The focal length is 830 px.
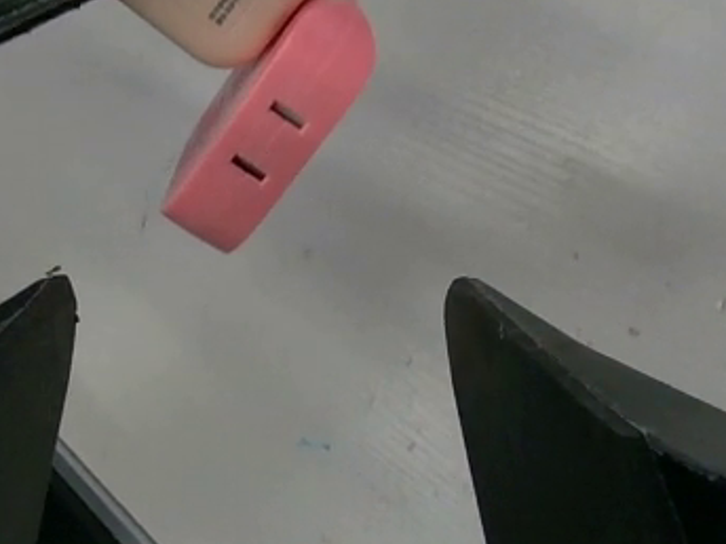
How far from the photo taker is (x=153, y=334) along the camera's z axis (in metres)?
0.39

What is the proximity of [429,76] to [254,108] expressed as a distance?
0.703 ft

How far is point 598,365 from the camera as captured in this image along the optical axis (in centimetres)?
10.7

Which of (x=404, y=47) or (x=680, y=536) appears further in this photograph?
(x=404, y=47)

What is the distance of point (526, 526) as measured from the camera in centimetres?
11.0

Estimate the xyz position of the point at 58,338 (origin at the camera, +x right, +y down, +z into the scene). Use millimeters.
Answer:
(-51, 11, 135)

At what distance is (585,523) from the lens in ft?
0.30

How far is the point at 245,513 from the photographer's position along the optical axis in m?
0.36

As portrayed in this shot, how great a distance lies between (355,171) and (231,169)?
211mm

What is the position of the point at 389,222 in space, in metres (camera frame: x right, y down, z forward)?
(0.010, -0.021, 0.346)

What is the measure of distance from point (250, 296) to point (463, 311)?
0.789 ft

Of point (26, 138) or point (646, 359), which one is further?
point (26, 138)

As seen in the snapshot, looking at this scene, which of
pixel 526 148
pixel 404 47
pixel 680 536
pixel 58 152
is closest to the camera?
pixel 680 536

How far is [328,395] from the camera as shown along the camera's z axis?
13.67 inches

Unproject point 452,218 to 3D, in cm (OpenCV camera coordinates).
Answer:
(3.5, -2.2, 33.5)

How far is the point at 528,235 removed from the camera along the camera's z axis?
1.052ft

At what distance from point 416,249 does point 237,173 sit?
19.5cm

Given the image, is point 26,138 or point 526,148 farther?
point 26,138

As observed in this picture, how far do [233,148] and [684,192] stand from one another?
0.20 metres

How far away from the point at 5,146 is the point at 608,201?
0.34m

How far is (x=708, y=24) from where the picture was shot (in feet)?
0.99

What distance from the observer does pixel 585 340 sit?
0.31m

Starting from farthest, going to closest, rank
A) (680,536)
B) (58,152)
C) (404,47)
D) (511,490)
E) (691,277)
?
(58,152), (404,47), (691,277), (511,490), (680,536)
